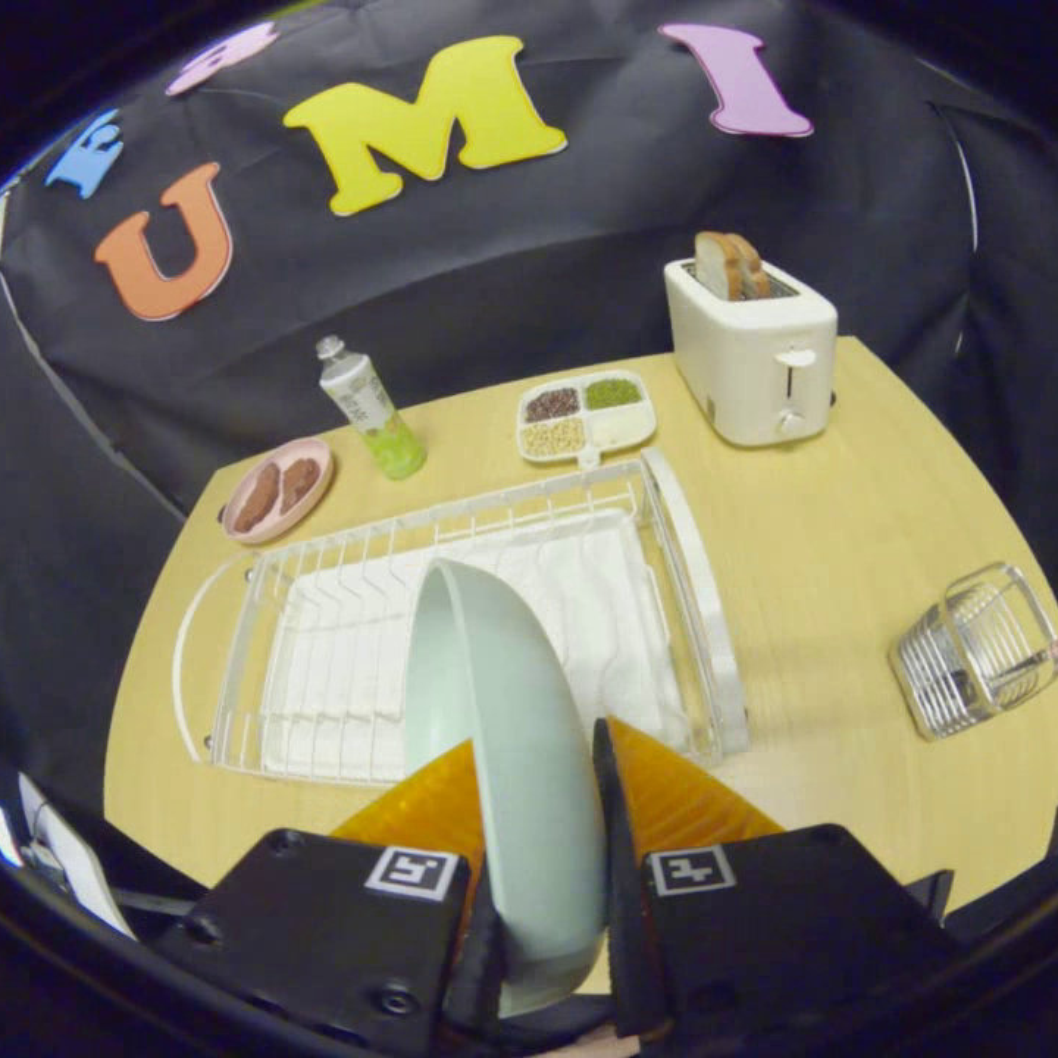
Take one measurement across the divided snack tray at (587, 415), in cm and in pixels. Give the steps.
Real span ≈ 17.4 cm
Edge pixels: (516, 435), (652, 406)
Span in pixels = √((652 − 516)² + (435 − 406)²) = 139 px
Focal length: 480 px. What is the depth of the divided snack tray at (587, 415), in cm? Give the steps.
Distance from the camera = focal length × real span / span in pixels = 480 × 17.4 / 139 = 60.1 cm
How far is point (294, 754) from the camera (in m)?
0.34
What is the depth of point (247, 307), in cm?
54.4
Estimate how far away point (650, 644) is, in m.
0.35
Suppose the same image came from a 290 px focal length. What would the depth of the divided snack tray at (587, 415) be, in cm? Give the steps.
Distance from the camera = focal length × real span / span in pixels = 290 × 17.4 / 139 = 36.3 cm
